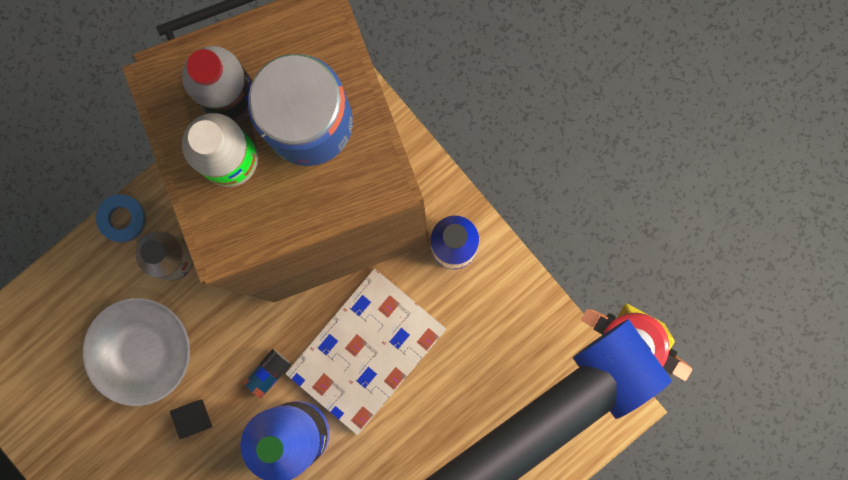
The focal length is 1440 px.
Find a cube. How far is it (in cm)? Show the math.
Position in the image: (191, 419)
Edges: (175, 424), (206, 413)
Size in pixels = √((206 - 175)² + (424 - 413)²) = 33 px
Actual size ≈ 4.4 cm
Distance = focal length · actual size / size in pixels = 1440 · 4.4 / 33 = 192.0 cm
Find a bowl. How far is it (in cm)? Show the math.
Position in the image: (136, 352)
Edges: (136, 298), (136, 405)
Size in pixels = 405 - 298 = 107 px
Actual size ≈ 14.3 cm
Distance = focal length · actual size / size in pixels = 1440 · 14.3 / 107 = 192.4 cm
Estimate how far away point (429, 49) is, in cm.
268.7
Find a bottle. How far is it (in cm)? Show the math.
Position in the image: (217, 82)
Edges: (199, 105), (240, 64)
Size in pixels = √((240 - 199)² + (105 - 64)²) = 58 px
Actual size ≈ 5.2 cm
Distance = focal length · actual size / size in pixels = 1440 · 5.2 / 58 = 129.1 cm
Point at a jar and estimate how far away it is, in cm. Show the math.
Position in the image: (300, 109)
Edges: (258, 130), (342, 88)
Size in pixels = √((342 - 258)² + (130 - 88)²) = 94 px
Actual size ≈ 8.3 cm
Distance = focal length · actual size / size in pixels = 1440 · 8.3 / 94 = 127.1 cm
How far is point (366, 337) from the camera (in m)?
1.94
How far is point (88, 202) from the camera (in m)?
2.67
